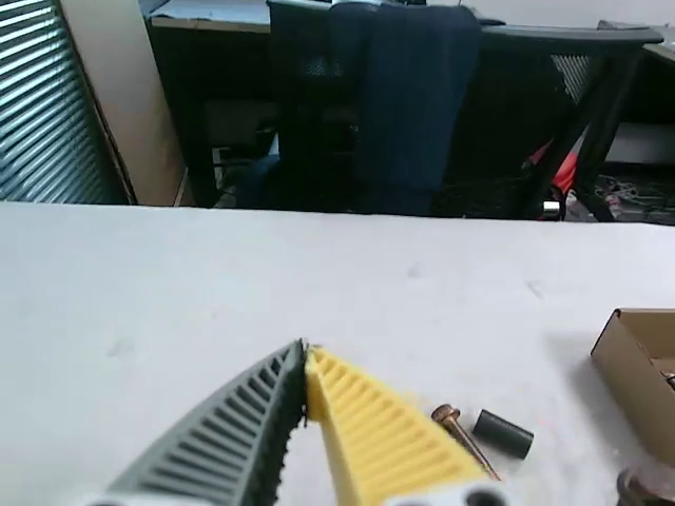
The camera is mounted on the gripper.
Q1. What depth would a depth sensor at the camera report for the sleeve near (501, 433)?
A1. About 13.0 inches.

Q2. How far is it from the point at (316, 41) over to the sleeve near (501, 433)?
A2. About 23.9 inches.

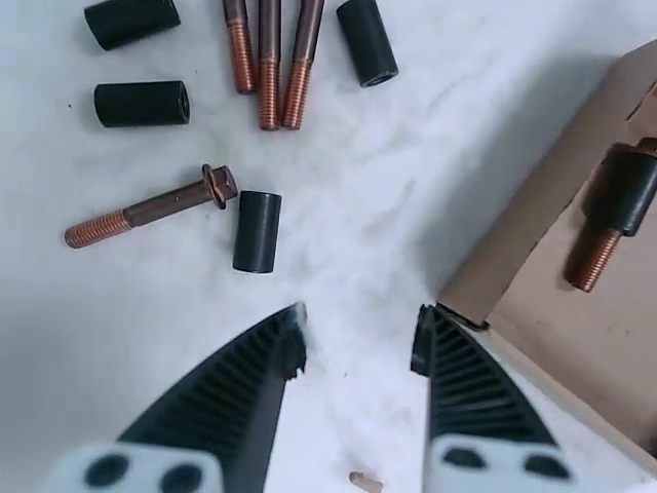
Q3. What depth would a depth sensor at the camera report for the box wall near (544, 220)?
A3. About 7.6 inches.

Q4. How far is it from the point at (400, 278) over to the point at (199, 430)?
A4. About 6.0 inches.

